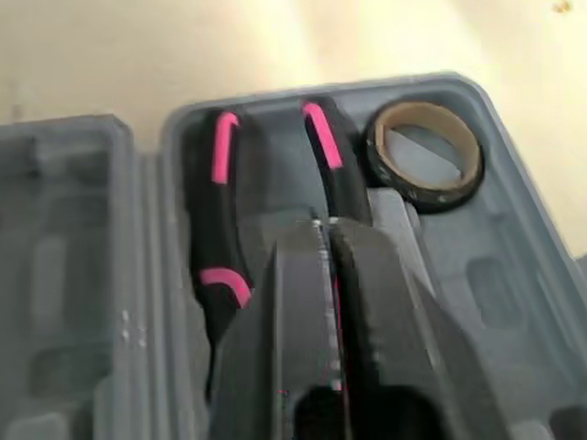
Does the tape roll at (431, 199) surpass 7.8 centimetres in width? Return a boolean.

False

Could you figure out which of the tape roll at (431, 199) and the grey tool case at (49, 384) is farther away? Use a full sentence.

Measured from the camera, the farther of the tape roll at (431, 199) and the grey tool case at (49, 384) is the tape roll.

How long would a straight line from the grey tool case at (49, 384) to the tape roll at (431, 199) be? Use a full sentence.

Measured point to point, the grey tool case at (49, 384) and the tape roll at (431, 199) are 124 millimetres apart.

